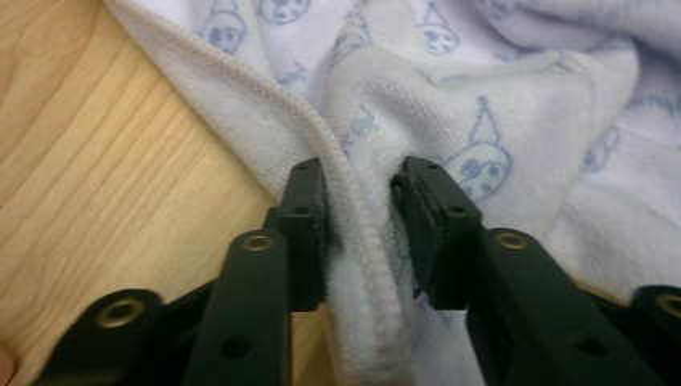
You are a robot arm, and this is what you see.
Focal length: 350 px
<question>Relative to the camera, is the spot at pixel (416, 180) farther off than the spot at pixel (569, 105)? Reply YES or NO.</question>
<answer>NO</answer>
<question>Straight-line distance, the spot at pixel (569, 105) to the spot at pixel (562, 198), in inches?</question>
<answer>The Euclidean distance from the spot at pixel (569, 105) to the spot at pixel (562, 198) measures 1.5 in.</answer>
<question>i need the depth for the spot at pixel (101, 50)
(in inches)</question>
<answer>The photo places the spot at pixel (101, 50) at a depth of 5.1 in.</answer>
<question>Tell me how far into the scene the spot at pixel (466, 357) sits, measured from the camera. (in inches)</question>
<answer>The camera sees the spot at pixel (466, 357) at a depth of 3.6 in.</answer>
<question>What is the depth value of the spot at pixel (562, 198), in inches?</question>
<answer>The spot at pixel (562, 198) lies at roughly 4.3 in from the camera.</answer>
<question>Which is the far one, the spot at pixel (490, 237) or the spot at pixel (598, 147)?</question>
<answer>From the camera's viewpoint, the farther of the spot at pixel (490, 237) and the spot at pixel (598, 147) is the spot at pixel (598, 147).</answer>
